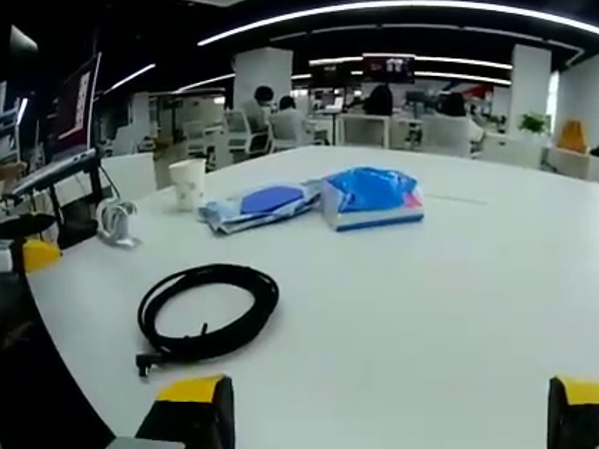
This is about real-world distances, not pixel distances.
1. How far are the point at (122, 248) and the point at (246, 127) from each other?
About 3.28 m
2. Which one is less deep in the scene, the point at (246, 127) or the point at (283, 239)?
The point at (283, 239)
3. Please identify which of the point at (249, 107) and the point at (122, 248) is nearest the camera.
The point at (122, 248)
